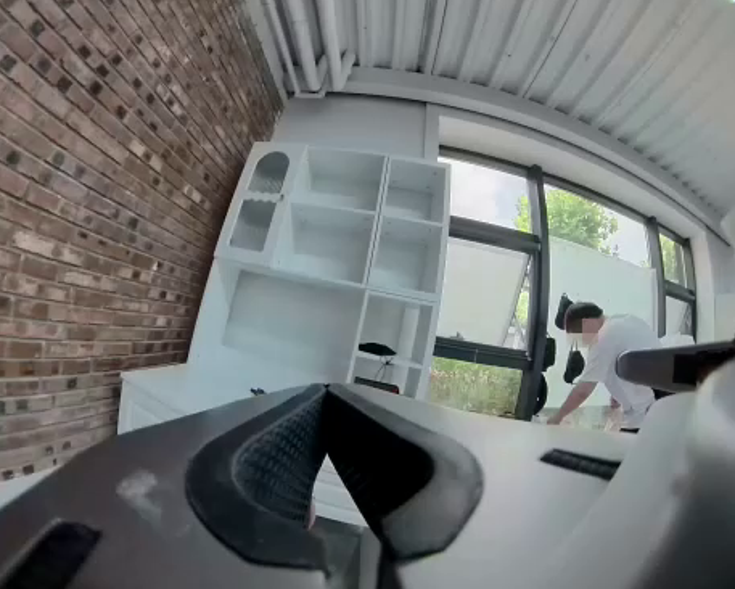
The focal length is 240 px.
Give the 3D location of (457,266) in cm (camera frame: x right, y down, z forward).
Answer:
(63.6, -18.9, 170.1)

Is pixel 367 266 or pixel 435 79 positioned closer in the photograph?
pixel 367 266

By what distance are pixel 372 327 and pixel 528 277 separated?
1317 mm

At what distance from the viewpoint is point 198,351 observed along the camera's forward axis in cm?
92.7

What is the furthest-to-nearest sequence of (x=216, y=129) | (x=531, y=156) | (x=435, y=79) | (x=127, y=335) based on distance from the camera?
(x=531, y=156)
(x=435, y=79)
(x=216, y=129)
(x=127, y=335)

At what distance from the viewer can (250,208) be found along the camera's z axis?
961 mm

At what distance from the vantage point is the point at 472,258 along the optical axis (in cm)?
171.8

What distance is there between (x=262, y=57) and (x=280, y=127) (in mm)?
498

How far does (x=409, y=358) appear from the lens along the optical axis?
1122 millimetres

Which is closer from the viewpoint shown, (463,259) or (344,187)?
(344,187)

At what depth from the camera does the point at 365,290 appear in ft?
3.079

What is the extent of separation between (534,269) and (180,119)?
7.326ft

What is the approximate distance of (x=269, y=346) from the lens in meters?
1.208

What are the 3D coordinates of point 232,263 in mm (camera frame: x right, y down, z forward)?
(-609, -136, 985)

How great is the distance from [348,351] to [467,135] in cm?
173.3

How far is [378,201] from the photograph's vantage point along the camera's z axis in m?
0.990

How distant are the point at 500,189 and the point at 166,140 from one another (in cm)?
217.4

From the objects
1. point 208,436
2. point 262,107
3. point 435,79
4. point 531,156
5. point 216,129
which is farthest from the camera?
point 531,156

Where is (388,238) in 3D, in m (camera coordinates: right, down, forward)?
(0.110, -0.278, 1.218)

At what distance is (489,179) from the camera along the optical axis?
1781 millimetres

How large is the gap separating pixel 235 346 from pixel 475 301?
5.136 ft

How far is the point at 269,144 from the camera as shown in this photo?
39.11 inches

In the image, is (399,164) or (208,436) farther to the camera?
(399,164)
